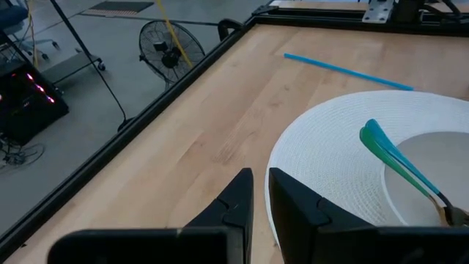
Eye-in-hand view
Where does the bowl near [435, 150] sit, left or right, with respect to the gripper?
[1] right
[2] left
1
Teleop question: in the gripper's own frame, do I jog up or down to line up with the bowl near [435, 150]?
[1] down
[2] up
1
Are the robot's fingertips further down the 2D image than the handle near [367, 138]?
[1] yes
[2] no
1
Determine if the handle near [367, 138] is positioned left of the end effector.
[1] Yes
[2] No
2
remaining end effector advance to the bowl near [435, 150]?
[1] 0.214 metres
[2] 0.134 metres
2
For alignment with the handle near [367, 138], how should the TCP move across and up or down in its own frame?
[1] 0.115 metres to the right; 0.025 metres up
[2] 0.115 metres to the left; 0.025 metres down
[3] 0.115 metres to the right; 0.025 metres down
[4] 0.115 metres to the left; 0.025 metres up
3
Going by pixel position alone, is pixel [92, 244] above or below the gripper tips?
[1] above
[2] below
2
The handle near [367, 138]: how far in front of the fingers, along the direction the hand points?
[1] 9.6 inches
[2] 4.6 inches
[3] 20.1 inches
2
